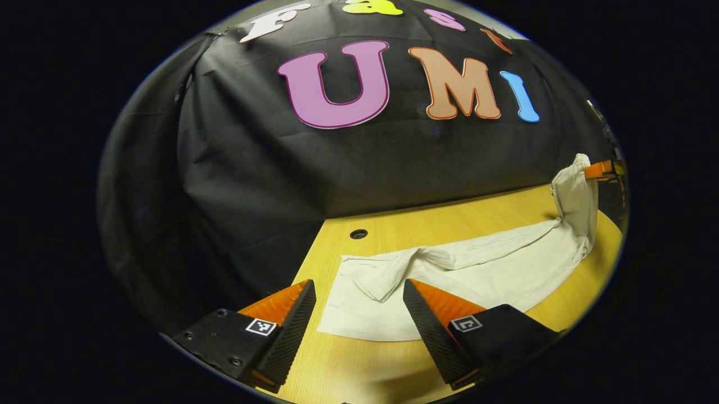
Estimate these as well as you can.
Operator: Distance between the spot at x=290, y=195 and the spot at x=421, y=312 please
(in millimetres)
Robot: 519 mm
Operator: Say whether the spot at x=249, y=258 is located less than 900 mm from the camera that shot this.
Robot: Yes
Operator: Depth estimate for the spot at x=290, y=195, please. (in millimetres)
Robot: 533 mm
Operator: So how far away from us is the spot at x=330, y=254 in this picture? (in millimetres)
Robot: 434 mm
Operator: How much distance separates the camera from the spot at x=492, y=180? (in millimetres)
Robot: 513 mm
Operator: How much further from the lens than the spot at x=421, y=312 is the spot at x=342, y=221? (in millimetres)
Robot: 497 mm
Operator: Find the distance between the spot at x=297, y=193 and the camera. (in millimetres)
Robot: 537 mm
